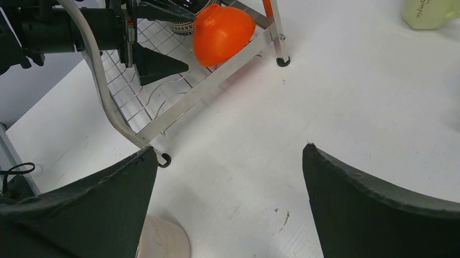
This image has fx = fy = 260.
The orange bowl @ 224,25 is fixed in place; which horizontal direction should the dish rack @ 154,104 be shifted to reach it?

right

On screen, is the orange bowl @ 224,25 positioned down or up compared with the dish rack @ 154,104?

up

